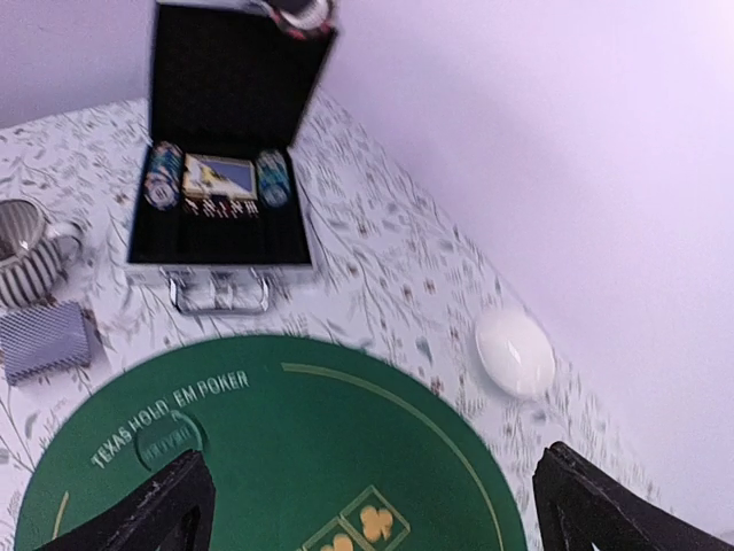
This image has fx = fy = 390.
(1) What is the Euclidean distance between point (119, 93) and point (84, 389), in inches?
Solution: approximately 20.9 in
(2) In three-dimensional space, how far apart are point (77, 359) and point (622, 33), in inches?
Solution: approximately 26.2 in
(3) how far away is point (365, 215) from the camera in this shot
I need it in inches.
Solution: approximately 21.7 in
